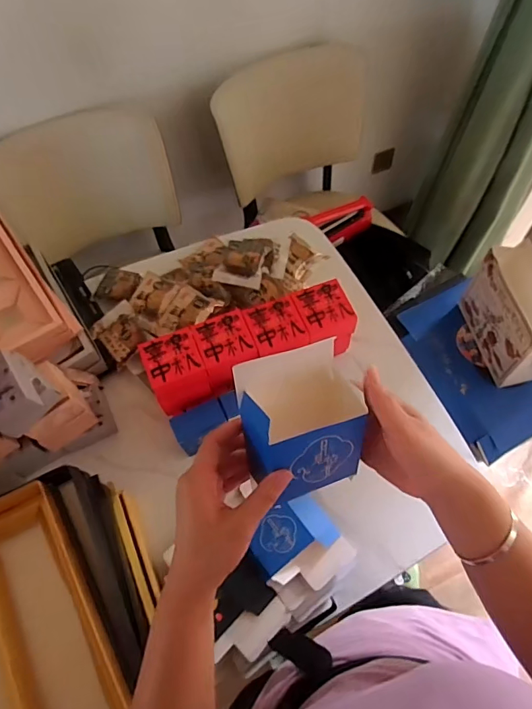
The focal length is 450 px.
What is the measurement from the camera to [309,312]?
0.739 metres

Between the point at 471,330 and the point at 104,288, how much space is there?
889 mm

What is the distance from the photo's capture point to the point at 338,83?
125.3 centimetres

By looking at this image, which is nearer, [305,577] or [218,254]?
[305,577]

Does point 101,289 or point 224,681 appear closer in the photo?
point 224,681

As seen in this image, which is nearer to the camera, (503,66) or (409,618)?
(409,618)

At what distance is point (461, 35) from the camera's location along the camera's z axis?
1.379 meters

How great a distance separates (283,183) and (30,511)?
1294 millimetres

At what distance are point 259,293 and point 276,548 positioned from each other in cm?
46.2

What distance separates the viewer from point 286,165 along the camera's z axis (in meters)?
1.383

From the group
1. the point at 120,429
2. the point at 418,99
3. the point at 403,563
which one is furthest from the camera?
the point at 418,99

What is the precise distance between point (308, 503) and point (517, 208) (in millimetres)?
1231

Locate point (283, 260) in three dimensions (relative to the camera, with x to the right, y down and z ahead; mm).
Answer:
(37, -190, 929)

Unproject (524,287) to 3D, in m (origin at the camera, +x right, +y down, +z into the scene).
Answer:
(0.594, -0.151, 1.016)

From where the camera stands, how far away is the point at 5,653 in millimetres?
529

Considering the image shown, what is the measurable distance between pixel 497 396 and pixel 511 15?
2.992 feet

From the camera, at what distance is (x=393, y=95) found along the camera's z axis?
61.94 inches

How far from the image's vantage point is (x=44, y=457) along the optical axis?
0.766m

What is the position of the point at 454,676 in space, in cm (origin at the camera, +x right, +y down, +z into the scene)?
(12.2, 21.0, 27.8)

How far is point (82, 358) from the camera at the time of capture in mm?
818

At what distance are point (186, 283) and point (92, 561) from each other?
1.697ft

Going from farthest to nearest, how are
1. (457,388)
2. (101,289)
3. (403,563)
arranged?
(457,388) > (101,289) > (403,563)

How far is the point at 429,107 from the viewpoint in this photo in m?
1.584
